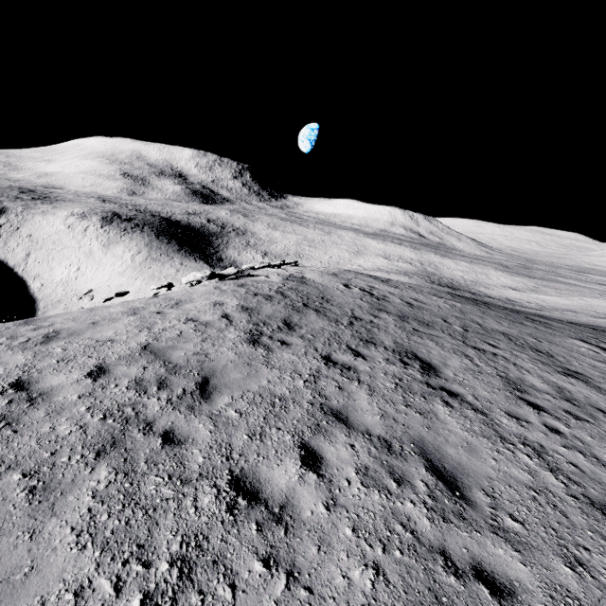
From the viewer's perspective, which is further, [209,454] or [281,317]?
[281,317]

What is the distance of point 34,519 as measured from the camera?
9.89 feet

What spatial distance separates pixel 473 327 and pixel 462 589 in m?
11.3

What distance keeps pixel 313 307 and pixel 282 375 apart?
5.54m

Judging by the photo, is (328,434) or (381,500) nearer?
(381,500)

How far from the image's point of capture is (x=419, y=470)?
4473 millimetres

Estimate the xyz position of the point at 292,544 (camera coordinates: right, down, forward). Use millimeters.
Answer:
(-114, 2537, 3178)

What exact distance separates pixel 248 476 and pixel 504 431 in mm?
4924

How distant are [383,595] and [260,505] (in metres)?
1.48

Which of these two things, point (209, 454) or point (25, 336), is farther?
point (25, 336)

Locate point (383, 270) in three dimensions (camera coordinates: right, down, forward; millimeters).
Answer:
(19178, -7830, 72625)

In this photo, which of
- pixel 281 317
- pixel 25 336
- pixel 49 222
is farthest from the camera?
pixel 49 222

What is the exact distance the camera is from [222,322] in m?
8.77

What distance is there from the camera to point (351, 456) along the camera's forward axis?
14.8 ft

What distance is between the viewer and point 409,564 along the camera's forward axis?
317cm

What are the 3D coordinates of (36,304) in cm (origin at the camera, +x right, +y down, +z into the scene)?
(-4569, 24, 5194)

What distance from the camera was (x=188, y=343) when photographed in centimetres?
718

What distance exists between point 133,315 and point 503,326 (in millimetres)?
14851

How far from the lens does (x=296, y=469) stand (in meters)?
4.13

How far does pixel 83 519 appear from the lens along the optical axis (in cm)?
309

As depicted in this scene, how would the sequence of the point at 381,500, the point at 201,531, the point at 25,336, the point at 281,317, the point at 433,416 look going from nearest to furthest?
the point at 201,531
the point at 381,500
the point at 433,416
the point at 25,336
the point at 281,317

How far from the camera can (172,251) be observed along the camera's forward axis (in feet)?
225

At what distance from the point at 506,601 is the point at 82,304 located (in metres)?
63.5
